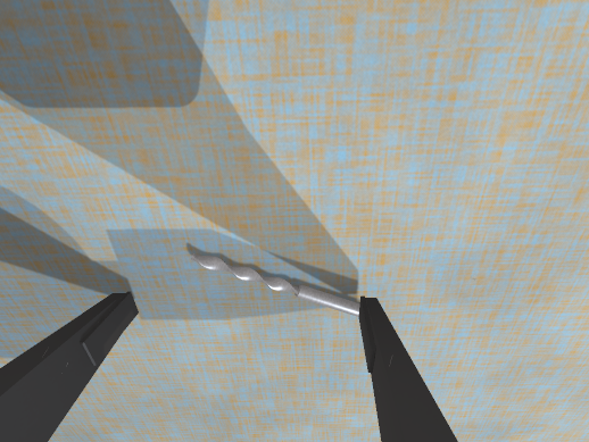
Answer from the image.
A string stretched from the surface at (81, 193) to the surface at (61, 83) would measure 0.032 m.
In the depth comparison of the surface at (561, 23) and the surface at (81, 193), the closer one is the surface at (561, 23).
The 3D distance between the surface at (378, 252) and the surface at (561, 23) comes to 0.076 m.
